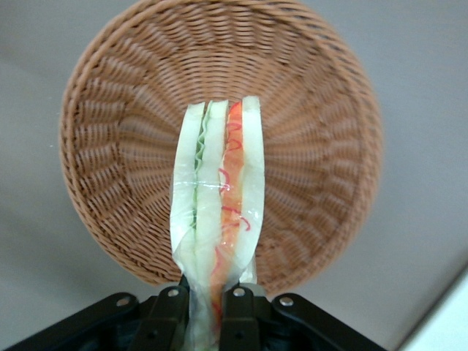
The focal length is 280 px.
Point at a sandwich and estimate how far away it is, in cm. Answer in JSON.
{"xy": [216, 212], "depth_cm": 13.9}
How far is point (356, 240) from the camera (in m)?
0.33
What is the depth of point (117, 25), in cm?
22.8
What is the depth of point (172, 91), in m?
0.28
